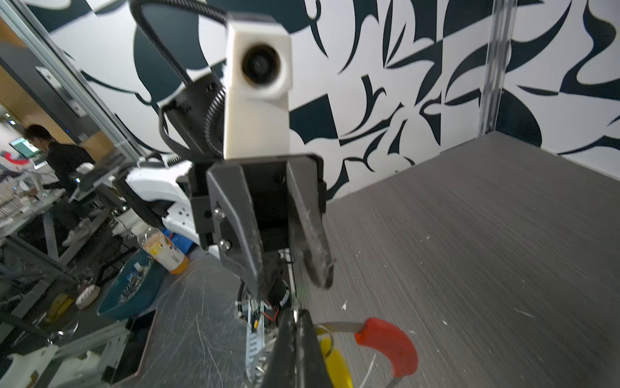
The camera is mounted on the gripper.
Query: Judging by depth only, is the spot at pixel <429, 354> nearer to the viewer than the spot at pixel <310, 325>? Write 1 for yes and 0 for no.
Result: 0
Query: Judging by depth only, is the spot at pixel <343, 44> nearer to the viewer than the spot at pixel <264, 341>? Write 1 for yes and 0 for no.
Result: 0
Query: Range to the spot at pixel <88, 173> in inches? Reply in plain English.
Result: Measured from the camera, the spot at pixel <88, 173> is 25 inches away.
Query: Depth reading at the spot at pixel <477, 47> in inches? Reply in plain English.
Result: The camera is separated from the spot at pixel <477, 47> by 24 inches.
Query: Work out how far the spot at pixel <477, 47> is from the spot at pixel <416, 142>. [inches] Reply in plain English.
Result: distance from the spot at pixel <477, 47> to the spot at pixel <416, 142> is roughly 11 inches
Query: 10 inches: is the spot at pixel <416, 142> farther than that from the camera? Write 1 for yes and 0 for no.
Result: 1
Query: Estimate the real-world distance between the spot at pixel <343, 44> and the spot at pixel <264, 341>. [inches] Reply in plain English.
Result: As the crow flies, the spot at pixel <343, 44> to the spot at pixel <264, 341> is 27 inches.
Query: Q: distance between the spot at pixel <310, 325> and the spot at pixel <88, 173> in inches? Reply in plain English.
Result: The direct distance between the spot at pixel <310, 325> and the spot at pixel <88, 173> works out to 32 inches.
